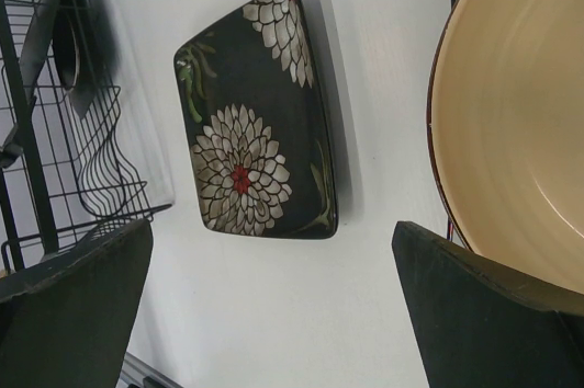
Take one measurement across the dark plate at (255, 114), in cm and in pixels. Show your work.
True size ~ 19.3 cm
Edges: (237, 9), (275, 235)
Size in the image = sqrt((275 - 237)**2 + (235 - 9)**2) = 229 px
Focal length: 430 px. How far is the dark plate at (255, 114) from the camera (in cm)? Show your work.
Depth = focal length * true size / size in the image = 430 * 19.3 / 229 = 36.2 cm
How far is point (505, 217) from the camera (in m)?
0.20
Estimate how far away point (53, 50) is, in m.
0.67
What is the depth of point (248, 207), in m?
0.40
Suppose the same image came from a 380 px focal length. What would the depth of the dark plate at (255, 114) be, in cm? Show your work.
Depth = focal length * true size / size in the image = 380 * 19.3 / 229 = 32.0 cm
